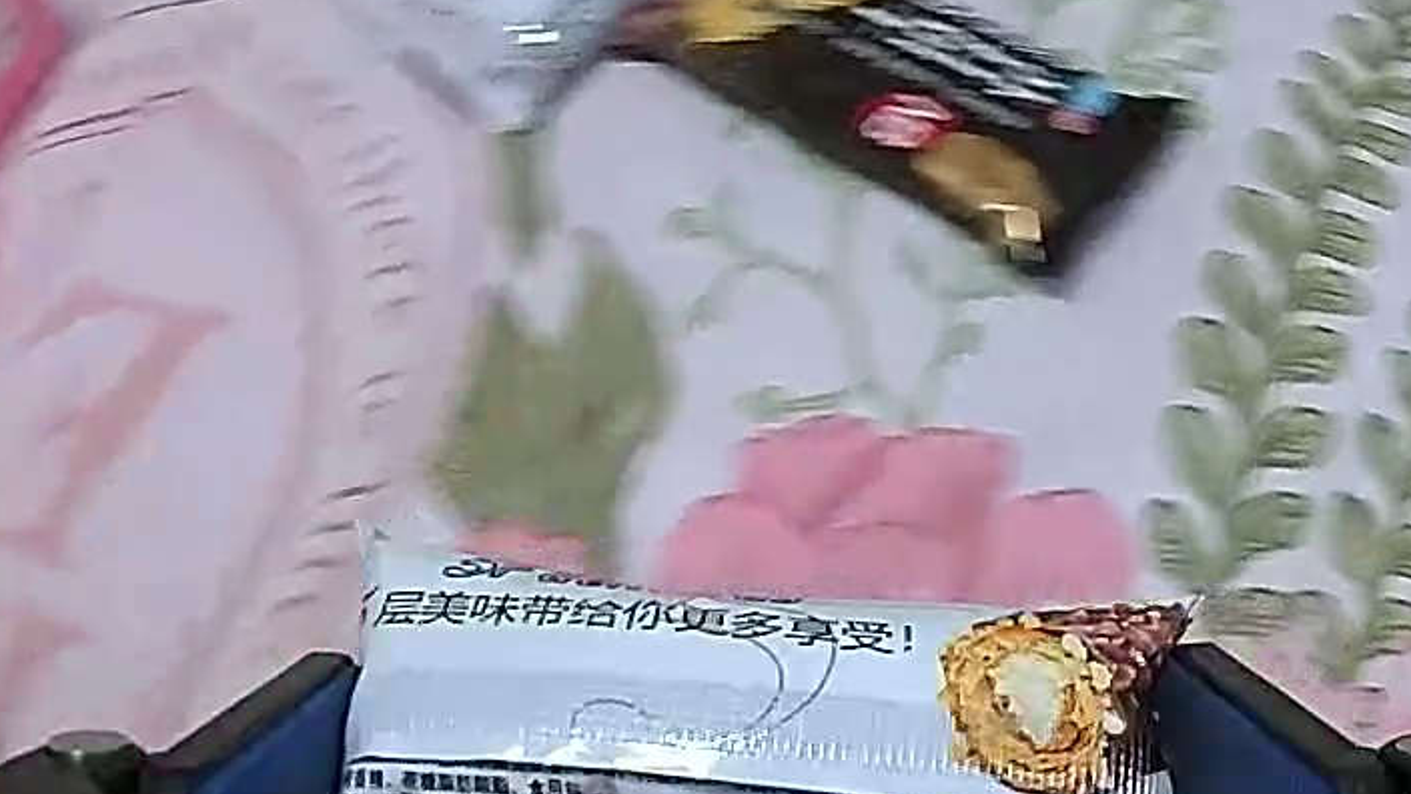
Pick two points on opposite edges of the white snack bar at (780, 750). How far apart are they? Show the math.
Physical span ≈ 7.3 cm
Edge pixels: (351, 705), (1170, 792)
Apparent span = sqrt((1170 - 351)^2 + (792 - 705)^2) = 824 px
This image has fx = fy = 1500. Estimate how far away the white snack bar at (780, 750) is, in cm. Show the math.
Depth = focal length * physical span / apparent span = 1500 * 7.3 / 824 = 13.3 cm
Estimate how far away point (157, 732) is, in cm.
25.0
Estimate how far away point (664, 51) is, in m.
0.351
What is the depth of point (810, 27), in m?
0.346
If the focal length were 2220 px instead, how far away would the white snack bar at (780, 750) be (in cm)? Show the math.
Depth = focal length * physical span / apparent span = 2220 * 7.3 / 824 = 19.7 cm
